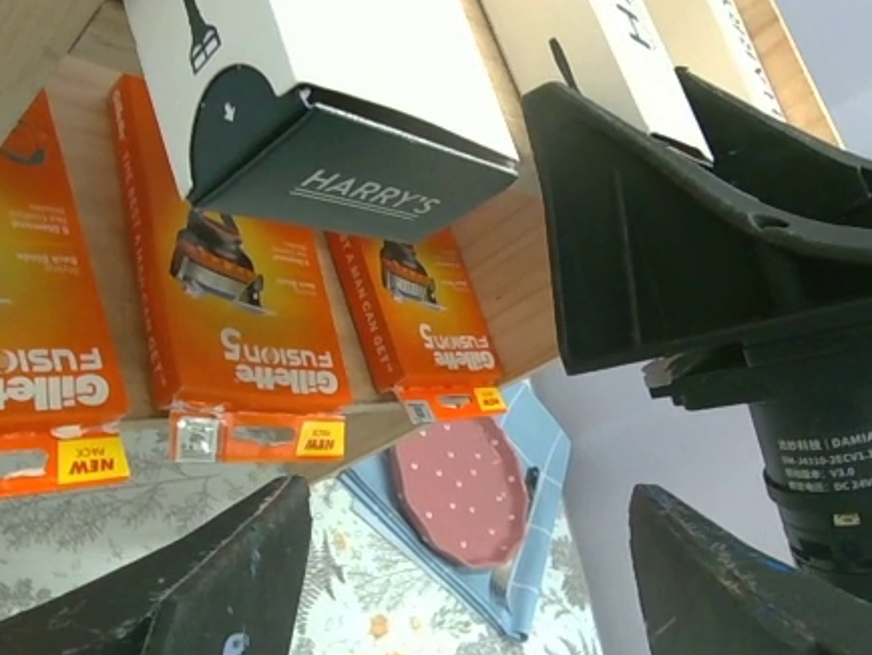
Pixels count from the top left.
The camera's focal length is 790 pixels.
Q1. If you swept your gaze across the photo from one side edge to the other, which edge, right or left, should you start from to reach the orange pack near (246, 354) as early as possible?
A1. Left.

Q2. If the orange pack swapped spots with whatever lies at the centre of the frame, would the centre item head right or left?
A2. Left.

